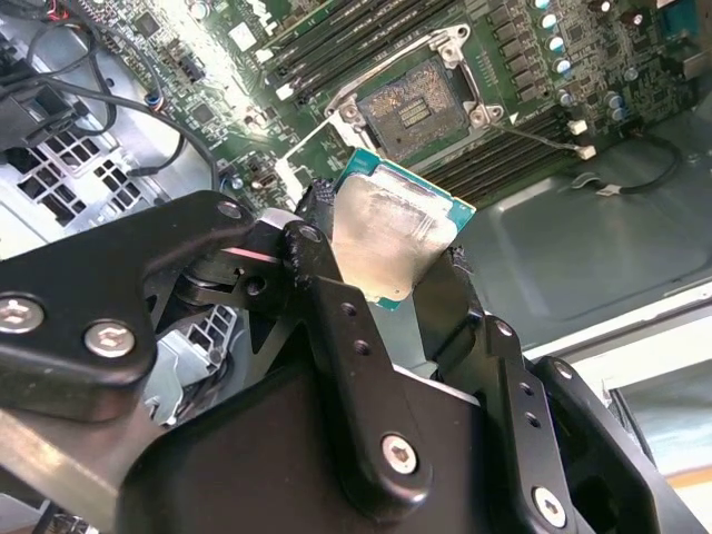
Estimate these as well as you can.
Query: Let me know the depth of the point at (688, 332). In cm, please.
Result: 19.9 centimeters
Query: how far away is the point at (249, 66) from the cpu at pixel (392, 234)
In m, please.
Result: 0.192 meters
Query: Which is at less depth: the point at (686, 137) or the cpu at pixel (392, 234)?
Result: The cpu at pixel (392, 234)
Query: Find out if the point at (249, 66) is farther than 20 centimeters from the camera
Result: Yes
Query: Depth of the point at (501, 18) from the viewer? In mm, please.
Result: 257 millimeters
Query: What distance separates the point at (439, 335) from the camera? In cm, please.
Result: 13.2 centimeters
